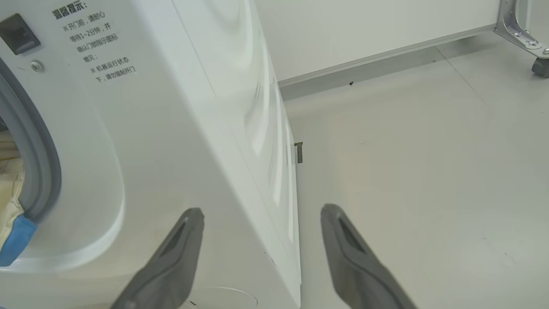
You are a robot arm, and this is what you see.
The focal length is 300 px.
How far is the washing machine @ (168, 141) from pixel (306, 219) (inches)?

About 15.9 inches, straight-line.

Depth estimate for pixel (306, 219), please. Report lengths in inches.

22.6 inches or so.

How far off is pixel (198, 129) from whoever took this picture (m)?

Approximately 0.214 meters.

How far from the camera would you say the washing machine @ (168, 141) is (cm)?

Depth: 22.1 centimeters.

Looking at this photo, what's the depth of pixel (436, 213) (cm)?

Maybe 51.1 centimeters.

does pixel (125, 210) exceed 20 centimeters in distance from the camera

Yes.

